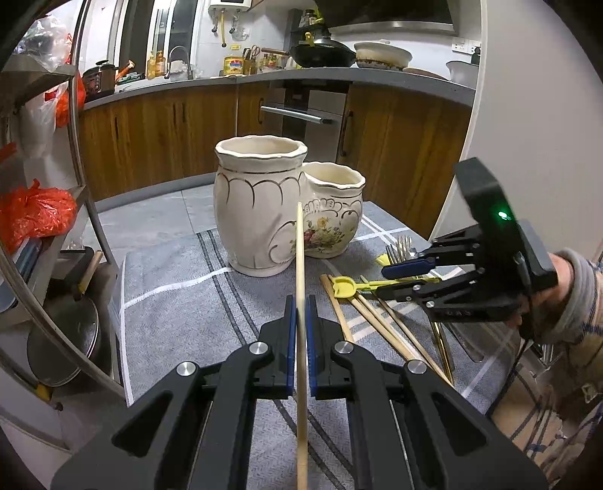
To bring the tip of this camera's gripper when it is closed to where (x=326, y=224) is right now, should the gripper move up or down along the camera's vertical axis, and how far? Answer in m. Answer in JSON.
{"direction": "up", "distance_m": 0.059}

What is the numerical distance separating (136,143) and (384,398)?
1664 millimetres

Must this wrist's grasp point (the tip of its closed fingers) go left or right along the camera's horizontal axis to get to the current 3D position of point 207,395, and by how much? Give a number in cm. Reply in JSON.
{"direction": "left", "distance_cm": 2.9}

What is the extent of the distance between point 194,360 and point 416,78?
62.5cm

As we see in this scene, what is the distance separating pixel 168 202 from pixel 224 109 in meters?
0.734

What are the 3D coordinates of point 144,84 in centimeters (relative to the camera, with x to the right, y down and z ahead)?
(-125.6, -132.5, 120.8)

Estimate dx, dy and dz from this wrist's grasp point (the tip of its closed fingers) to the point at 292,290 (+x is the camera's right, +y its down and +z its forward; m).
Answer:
(-0.007, 0.010, 0.109)

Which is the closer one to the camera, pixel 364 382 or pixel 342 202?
pixel 364 382

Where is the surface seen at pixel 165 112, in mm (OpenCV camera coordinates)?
(-844, -855, 1109)

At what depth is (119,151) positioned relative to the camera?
1.065 metres

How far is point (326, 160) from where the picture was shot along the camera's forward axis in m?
0.773

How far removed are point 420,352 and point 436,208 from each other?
407mm

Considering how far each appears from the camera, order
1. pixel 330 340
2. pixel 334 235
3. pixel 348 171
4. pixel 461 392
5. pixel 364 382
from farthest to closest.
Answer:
pixel 348 171 > pixel 334 235 > pixel 461 392 > pixel 330 340 > pixel 364 382

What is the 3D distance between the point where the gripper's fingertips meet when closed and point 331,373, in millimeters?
66

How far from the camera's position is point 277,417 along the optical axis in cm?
13.5

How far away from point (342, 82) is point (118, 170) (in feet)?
4.689

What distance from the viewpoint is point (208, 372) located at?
6.7cm

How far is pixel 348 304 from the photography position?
23.2 centimetres

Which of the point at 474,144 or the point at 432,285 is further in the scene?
the point at 474,144

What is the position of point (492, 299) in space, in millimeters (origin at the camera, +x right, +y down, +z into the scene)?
(141, 38, 122)

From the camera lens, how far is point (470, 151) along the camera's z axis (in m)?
0.283

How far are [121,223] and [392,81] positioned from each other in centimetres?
152.1

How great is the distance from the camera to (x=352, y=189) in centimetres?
23.3

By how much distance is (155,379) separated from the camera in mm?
138

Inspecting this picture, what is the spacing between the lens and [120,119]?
0.947m

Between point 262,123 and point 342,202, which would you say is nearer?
point 342,202

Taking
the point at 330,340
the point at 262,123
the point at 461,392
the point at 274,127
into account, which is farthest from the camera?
the point at 262,123
